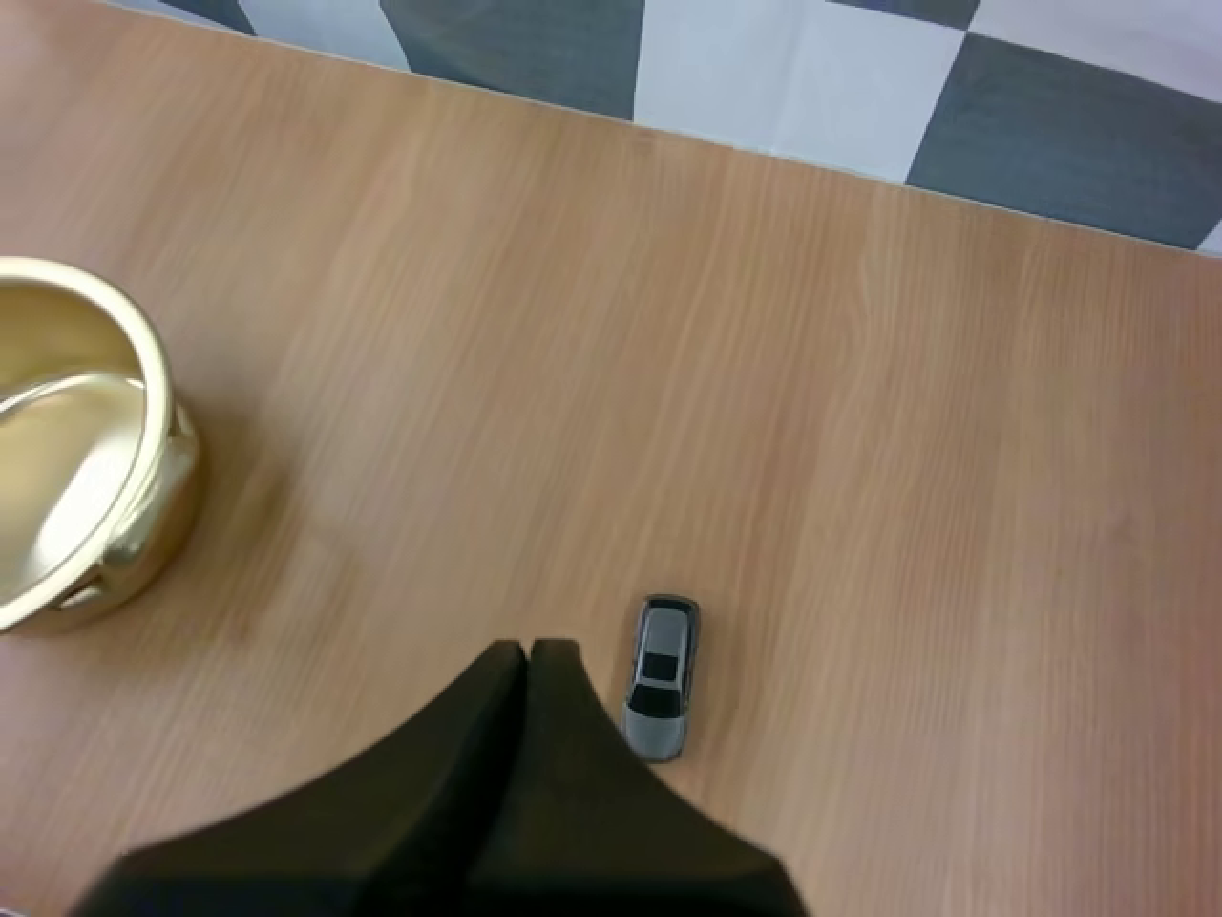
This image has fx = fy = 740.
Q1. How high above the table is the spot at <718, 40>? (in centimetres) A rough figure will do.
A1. 5 cm.

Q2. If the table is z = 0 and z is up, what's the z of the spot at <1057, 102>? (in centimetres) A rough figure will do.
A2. 6 cm.

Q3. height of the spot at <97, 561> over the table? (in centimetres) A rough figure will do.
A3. 7 cm.

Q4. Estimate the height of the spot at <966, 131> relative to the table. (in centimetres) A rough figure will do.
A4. 3 cm.

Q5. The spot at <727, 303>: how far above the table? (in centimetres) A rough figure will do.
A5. 0 cm.

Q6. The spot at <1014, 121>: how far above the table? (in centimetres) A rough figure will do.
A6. 4 cm.

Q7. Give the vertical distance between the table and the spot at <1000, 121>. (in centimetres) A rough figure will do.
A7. 4 cm.

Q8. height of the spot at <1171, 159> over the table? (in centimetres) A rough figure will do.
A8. 5 cm.

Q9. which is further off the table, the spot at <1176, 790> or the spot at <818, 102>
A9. The spot at <818, 102>.

